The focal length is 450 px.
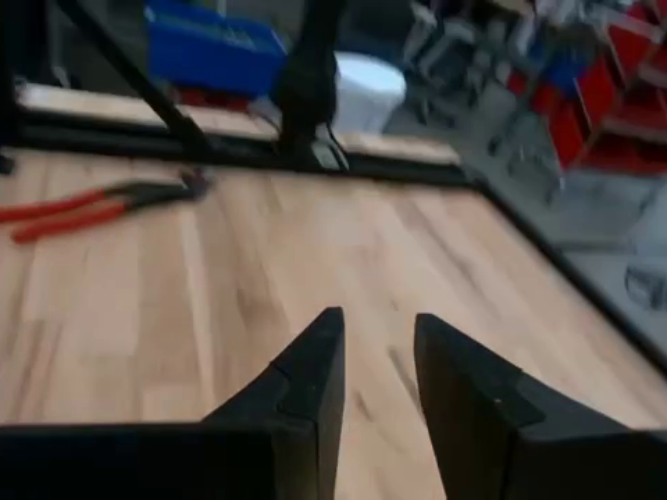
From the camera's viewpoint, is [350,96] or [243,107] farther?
[243,107]

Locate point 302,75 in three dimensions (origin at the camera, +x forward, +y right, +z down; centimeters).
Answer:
(58.1, -4.0, -22.5)

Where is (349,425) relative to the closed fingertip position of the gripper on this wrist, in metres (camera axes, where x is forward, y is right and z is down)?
(0.254, 0.001, 0.123)

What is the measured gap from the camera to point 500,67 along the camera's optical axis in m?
3.769

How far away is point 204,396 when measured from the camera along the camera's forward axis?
0.346m

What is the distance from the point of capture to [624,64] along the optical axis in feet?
8.589

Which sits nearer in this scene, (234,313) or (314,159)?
(234,313)

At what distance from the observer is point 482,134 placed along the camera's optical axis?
377.1 cm

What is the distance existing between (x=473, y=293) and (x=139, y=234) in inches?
15.52

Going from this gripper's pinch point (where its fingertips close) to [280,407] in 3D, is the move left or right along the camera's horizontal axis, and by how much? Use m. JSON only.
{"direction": "left", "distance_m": 0.019}

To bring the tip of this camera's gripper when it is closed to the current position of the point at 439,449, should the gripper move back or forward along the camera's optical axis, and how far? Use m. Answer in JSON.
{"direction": "back", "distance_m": 0.024}

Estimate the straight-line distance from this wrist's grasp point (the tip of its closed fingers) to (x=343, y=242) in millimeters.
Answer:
459

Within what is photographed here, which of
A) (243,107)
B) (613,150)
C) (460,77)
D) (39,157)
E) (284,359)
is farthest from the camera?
(460,77)

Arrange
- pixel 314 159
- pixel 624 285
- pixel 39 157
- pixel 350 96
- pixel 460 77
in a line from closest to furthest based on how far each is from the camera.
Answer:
pixel 39 157
pixel 314 159
pixel 350 96
pixel 624 285
pixel 460 77

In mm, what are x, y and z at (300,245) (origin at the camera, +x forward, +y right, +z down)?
(535, -39, -6)

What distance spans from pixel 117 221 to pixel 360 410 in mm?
315

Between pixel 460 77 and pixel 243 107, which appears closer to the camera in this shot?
pixel 243 107

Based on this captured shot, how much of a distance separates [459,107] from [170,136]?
13.070ft

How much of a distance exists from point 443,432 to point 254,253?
0.431 m

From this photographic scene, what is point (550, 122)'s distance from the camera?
3196 mm

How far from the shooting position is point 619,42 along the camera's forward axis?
2.646 metres

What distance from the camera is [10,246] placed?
406 mm

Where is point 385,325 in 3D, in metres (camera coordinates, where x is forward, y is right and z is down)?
(0.469, 0.055, 0.079)

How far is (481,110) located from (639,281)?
2.395m

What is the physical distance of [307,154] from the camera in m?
0.670

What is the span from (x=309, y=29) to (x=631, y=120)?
9.827 ft

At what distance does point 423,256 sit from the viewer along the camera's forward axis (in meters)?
0.593
